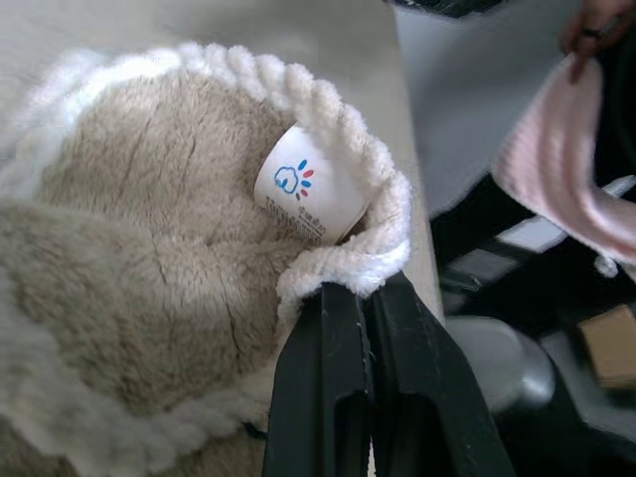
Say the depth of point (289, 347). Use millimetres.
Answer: 67
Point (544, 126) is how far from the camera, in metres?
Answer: 0.53
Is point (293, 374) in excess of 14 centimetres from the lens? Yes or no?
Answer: No
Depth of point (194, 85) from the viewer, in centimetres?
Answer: 13
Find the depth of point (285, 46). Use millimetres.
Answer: 231
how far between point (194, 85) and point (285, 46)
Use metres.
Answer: 0.13
